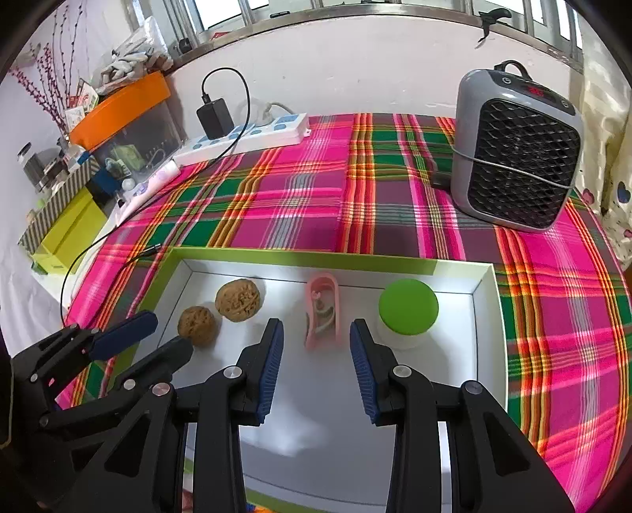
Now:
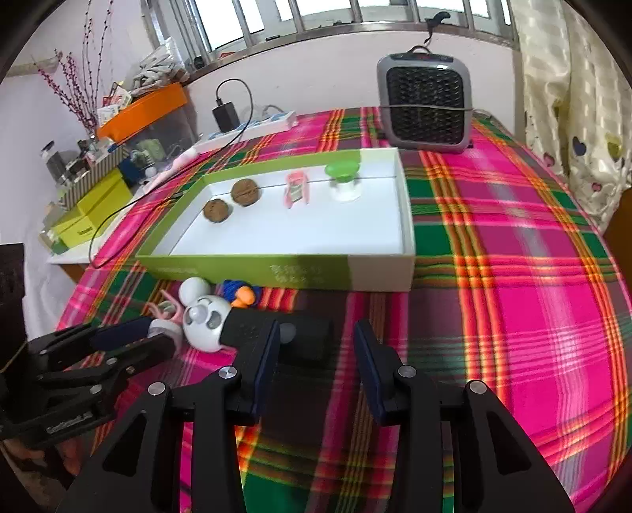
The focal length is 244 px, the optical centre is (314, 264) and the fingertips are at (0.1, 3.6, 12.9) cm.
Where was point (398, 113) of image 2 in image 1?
[486, 173]
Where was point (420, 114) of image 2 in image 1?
[515, 183]
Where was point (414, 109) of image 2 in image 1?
[511, 175]
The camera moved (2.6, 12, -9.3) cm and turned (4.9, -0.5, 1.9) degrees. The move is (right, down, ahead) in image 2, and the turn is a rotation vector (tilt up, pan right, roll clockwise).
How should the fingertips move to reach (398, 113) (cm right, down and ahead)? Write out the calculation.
In image 1: (486, 173)
Lens distortion: too large to triangulate
Estimated depth: about 23.6 cm
Right of the camera: about 10.0 cm
Down from the camera: about -18.1 cm
From the fingertips = (right, down, depth) - fingertips = (10.0, -18.1, 23.6) - (0.1, 3.6, 12.9) = (9.9, -21.7, 10.7) cm
Between the fingers? no
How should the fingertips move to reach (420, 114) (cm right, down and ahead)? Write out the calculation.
In image 1: (515, 183)
Lens distortion: too large to triangulate
Estimated depth: about 22.6 cm
Right of the camera: about 12.4 cm
Down from the camera: about -17.6 cm
From the fingertips = (right, down, depth) - fingertips = (12.4, -17.6, 22.6) - (0.1, 3.6, 12.9) = (12.3, -21.2, 9.7) cm
Between the fingers? no
